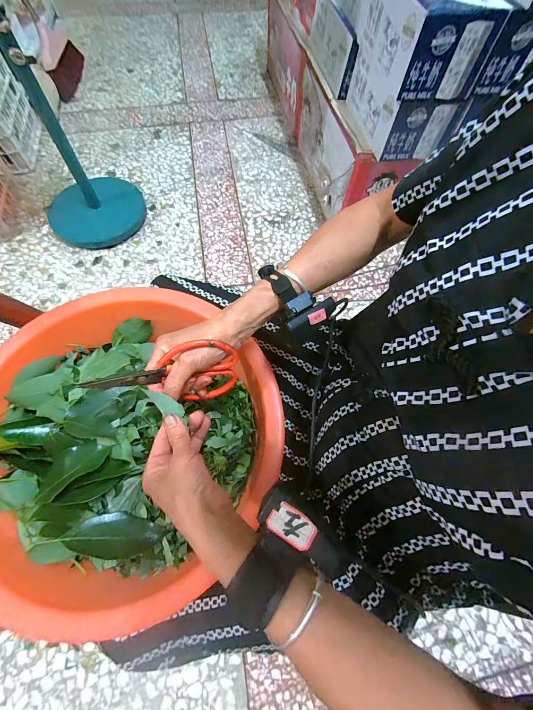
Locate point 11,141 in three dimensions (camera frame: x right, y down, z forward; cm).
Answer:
(-92.7, -77.5, 111.9)

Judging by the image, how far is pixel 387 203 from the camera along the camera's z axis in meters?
0.321

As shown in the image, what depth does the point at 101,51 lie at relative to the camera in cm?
157.7

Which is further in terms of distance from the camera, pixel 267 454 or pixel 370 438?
pixel 267 454

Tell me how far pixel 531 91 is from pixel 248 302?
250 mm

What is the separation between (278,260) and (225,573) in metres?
0.966

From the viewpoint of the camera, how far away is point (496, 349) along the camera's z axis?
17.4 centimetres

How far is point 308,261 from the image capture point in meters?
0.343

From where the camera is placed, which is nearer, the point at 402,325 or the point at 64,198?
the point at 402,325

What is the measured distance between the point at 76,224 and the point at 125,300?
847 mm

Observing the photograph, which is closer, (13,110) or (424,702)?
(424,702)

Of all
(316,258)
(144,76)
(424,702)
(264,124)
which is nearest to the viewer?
(424,702)

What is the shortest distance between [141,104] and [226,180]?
0.672m

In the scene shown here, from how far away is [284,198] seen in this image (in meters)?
1.178

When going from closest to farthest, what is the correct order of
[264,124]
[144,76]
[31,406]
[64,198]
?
1. [31,406]
2. [64,198]
3. [264,124]
4. [144,76]

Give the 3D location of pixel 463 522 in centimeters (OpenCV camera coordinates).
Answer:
(11.5, 9.7, 17.9)

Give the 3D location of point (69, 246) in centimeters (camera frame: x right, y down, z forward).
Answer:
(-67.2, -37.0, 104.8)

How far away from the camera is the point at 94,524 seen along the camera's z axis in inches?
13.77

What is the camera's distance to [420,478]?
0.724 feet

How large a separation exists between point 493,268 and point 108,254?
1.111m

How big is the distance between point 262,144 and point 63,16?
1.453m

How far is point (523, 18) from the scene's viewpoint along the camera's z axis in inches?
23.32

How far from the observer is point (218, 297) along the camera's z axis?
1.556ft
